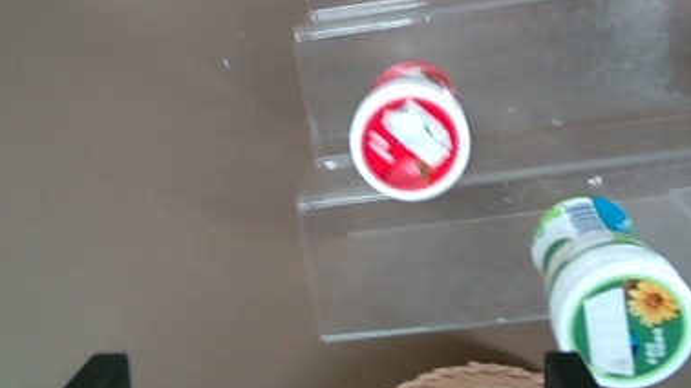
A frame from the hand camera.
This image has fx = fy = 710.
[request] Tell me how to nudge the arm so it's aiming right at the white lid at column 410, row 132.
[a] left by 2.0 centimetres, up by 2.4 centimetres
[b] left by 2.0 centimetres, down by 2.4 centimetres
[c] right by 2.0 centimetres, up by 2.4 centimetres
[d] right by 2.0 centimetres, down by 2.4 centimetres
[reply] c
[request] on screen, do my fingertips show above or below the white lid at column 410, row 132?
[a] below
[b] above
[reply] a
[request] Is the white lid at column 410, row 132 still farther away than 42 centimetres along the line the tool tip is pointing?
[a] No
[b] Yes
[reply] a
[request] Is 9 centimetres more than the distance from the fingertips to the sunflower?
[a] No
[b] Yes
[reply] a
